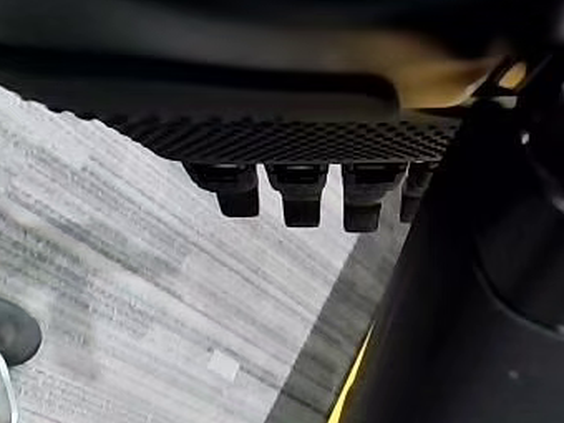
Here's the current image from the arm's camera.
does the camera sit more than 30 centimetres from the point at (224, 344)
Yep
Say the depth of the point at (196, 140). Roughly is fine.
9 centimetres.
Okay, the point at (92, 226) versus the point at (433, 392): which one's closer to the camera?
The point at (433, 392) is in front.
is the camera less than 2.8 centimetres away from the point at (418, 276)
Nope
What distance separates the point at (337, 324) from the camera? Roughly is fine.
Its depth is about 77 centimetres.
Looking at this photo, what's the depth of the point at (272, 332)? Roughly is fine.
71 centimetres or so.
